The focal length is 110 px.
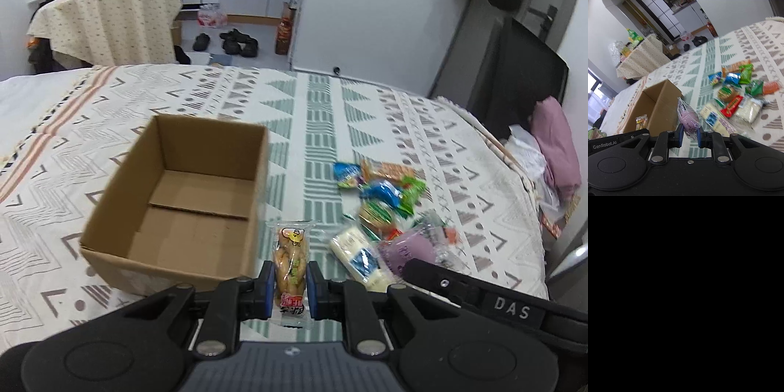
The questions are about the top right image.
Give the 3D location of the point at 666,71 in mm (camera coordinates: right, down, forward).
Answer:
(-125, -169, 707)

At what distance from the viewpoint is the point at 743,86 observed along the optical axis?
27.7 cm

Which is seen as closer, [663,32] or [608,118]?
[608,118]

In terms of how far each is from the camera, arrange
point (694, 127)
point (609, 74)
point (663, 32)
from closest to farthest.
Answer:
point (694, 127) < point (609, 74) < point (663, 32)

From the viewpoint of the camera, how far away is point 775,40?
27.5 cm

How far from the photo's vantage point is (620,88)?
5.542 ft

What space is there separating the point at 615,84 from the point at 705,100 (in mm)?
1813

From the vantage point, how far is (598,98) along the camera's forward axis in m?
2.227

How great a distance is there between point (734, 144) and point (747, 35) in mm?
521

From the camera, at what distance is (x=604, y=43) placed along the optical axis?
1.426 meters

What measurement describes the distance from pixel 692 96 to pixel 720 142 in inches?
12.03

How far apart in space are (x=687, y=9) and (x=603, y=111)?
3.149m

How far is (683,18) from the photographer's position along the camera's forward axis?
84.64 inches

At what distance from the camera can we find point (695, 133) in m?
0.124

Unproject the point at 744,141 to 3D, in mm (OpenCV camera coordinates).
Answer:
(45, 34, 74)

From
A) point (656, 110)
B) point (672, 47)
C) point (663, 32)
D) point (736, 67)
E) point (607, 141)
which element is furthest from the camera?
point (663, 32)

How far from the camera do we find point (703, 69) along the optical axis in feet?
1.486

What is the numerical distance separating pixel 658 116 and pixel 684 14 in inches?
104.68

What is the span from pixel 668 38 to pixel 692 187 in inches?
142.85

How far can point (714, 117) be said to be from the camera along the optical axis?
242mm

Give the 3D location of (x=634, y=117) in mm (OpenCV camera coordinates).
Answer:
(-186, 71, 372)

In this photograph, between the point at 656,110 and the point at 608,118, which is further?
the point at 608,118

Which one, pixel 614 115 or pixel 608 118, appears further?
pixel 608 118
